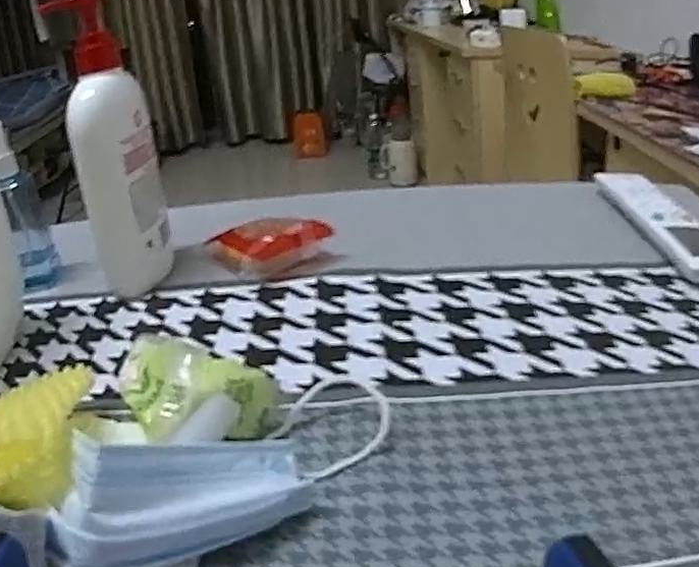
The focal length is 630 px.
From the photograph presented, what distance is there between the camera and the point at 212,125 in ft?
13.09

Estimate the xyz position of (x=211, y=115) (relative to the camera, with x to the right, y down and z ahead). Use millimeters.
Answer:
(-889, -1130, 3978)

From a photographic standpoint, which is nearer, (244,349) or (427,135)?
(244,349)

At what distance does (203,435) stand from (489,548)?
4.26 inches

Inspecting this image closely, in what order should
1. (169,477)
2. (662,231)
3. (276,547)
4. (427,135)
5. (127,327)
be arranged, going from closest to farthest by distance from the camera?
1. (169,477)
2. (276,547)
3. (127,327)
4. (662,231)
5. (427,135)

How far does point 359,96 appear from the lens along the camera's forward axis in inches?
130.11

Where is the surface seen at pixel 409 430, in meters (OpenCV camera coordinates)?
(0.026, 0.062, 0.262)

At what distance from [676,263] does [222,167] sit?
3.25 meters

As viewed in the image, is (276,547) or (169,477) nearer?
(169,477)

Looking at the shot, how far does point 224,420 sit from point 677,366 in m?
0.23

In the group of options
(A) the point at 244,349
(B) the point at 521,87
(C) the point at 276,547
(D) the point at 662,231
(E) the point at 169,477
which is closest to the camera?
(E) the point at 169,477

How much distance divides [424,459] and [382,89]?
3.03 metres

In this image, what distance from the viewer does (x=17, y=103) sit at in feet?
10.01

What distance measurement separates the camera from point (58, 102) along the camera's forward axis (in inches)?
128.98

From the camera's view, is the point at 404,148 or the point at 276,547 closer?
the point at 276,547

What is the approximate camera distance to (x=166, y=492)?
183 millimetres

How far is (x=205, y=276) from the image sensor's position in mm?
410

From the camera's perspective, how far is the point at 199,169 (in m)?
3.43

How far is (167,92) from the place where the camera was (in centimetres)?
367.2

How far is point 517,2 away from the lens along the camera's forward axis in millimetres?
2741

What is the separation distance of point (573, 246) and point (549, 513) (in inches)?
9.86

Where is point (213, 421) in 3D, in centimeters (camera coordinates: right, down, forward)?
(-4.7, 4.8, 20.8)

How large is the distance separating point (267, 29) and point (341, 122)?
2.408 feet
